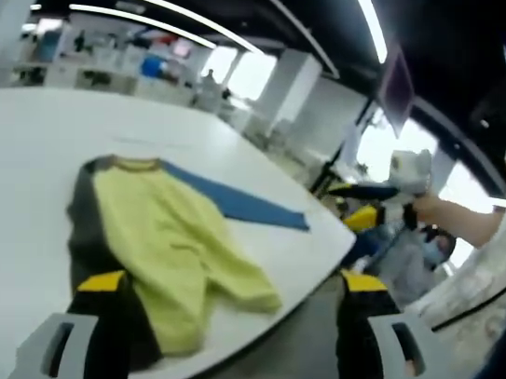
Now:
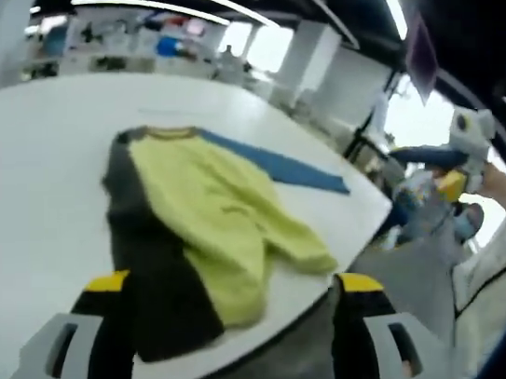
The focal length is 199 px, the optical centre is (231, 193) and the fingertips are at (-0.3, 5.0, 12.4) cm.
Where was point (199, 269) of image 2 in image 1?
[144, 301]
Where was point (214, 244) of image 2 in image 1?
[158, 280]
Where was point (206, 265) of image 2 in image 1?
[150, 298]
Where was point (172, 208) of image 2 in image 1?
[126, 242]
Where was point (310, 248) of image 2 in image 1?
[256, 287]
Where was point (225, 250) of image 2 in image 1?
[167, 286]
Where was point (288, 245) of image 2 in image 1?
[232, 284]
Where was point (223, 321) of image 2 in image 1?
[162, 349]
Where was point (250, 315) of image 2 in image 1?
[188, 346]
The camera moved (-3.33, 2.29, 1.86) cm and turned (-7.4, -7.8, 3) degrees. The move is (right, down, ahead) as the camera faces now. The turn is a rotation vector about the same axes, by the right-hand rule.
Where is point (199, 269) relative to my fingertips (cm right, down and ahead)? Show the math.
Same point in image 1: (144, 301)
Lens distortion: too large to triangulate
Depth ≈ 20.3 cm
Right of the camera ≈ -3.4 cm
Down from the camera ≈ 8.3 cm
Offset = (right, down, depth) - fingertips = (-3.4, 8.3, 20.3) - (-0.3, 5.0, 12.4) = (-3.1, 3.3, 7.9) cm
Is that point where the fingertips would close? no
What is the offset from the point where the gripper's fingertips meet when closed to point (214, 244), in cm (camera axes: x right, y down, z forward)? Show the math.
Same point in image 1: (158, 280)
Lens distortion: too large to triangulate
Depth ≈ 20.3 cm
Right of the camera = (x - centre x) × depth / focal length = (214 - 231) × 20.3 / 199 = -1.7 cm
Down from the camera = (y - centre y) × depth / focal length = (244 - 193) × 20.3 / 199 = 5.2 cm
Offset = (right, down, depth) - fingertips = (-1.7, 5.2, 20.3) - (-0.3, 5.0, 12.4) = (-1.4, 0.2, 7.9) cm
Is that point where the fingertips would close? no
